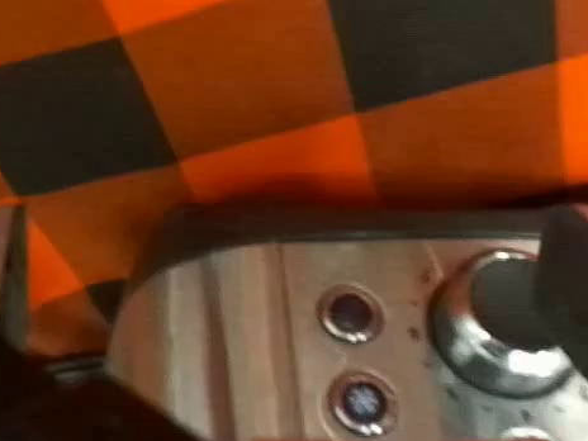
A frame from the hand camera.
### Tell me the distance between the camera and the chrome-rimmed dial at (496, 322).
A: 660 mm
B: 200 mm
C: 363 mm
B: 200 mm

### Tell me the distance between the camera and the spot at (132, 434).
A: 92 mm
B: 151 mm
A: 92 mm

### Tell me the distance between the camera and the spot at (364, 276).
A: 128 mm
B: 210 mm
B: 210 mm

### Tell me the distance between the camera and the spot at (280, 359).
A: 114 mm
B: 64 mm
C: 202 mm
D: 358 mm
C: 202 mm

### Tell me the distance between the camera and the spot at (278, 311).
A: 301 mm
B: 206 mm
B: 206 mm

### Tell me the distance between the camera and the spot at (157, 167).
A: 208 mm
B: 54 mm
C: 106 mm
A: 208 mm

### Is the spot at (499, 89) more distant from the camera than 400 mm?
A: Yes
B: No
B: No

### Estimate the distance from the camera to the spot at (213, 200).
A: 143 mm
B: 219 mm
B: 219 mm

